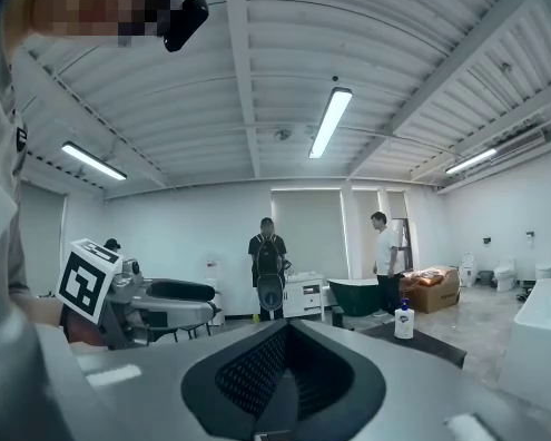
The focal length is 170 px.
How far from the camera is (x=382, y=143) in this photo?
82.51 inches

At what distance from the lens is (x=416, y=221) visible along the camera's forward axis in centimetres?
331.4

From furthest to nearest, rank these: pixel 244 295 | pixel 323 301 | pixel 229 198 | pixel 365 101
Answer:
pixel 229 198 → pixel 244 295 → pixel 323 301 → pixel 365 101

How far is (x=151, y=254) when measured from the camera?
3.057 m

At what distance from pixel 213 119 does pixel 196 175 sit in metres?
1.581

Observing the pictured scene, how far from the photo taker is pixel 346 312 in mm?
2455

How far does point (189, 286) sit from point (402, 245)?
4574mm

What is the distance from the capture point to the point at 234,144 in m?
2.448

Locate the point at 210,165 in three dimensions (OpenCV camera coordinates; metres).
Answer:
(-1.180, -1.012, 2.983)

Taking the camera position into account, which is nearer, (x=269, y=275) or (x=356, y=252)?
(x=269, y=275)

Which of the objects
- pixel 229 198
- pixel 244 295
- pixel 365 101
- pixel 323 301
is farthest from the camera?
pixel 229 198

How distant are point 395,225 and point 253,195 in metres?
3.403

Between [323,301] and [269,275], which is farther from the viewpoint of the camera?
[323,301]

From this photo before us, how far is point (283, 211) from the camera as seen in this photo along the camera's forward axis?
338.8 centimetres

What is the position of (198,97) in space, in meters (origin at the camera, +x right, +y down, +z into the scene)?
(-0.831, -1.312, 1.548)

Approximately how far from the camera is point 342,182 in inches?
137.69

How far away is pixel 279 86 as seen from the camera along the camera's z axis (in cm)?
150.1

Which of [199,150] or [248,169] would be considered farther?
[248,169]

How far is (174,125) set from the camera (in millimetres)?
1875

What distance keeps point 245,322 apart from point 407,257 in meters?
4.037

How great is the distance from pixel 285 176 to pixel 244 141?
1.090 meters

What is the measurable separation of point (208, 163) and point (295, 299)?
108.92 inches

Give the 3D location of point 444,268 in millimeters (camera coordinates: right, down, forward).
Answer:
(2962, 784, 2026)
